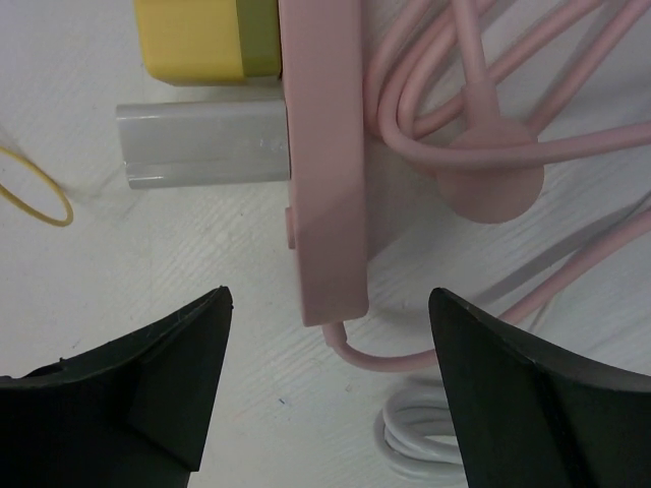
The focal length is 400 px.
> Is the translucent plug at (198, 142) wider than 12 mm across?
Yes.
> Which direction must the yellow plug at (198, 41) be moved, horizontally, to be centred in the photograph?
Right.
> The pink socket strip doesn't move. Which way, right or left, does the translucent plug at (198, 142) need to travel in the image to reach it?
Right.
